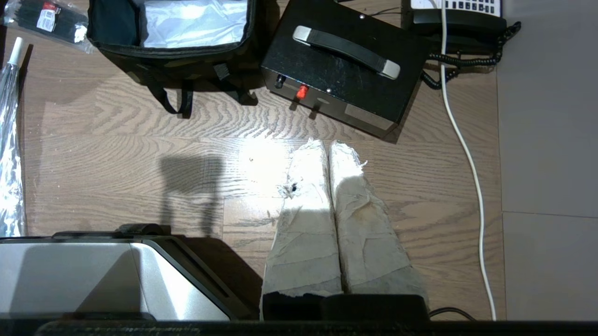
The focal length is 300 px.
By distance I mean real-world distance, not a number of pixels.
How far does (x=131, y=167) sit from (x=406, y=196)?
0.618m

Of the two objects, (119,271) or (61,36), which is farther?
(61,36)

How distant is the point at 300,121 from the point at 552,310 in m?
0.586

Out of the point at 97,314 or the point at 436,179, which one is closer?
the point at 97,314

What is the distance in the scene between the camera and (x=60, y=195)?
68.1 centimetres

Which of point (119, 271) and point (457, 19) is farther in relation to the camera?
point (457, 19)

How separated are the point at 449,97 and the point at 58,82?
2.974 feet

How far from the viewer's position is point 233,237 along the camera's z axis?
66.1 centimetres

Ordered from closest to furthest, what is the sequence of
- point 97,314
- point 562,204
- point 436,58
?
1. point 97,314
2. point 562,204
3. point 436,58

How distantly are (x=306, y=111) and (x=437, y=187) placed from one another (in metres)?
0.332

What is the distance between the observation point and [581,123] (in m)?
0.469

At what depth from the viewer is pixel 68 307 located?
39.2 cm

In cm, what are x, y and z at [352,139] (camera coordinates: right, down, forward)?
(11.4, -6.8, 67.0)

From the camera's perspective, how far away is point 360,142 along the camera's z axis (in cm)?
67.0

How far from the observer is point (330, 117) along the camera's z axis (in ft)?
2.223

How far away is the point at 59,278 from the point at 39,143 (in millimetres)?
464

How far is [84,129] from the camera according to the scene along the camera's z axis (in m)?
0.693

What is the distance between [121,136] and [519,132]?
0.858 m

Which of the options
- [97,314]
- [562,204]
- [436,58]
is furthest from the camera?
[436,58]

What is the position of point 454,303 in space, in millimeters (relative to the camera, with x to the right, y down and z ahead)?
(332, 287, 647)

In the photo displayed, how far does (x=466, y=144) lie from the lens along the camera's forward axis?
2.171ft

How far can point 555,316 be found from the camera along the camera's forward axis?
51.4 cm

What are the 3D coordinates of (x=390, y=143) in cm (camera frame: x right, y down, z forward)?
(20.0, -5.9, 66.8)
